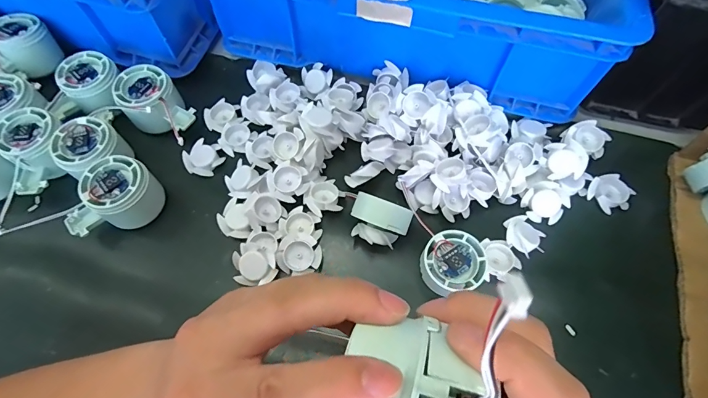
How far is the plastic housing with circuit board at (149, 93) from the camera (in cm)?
41.2
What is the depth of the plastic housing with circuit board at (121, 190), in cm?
36.8
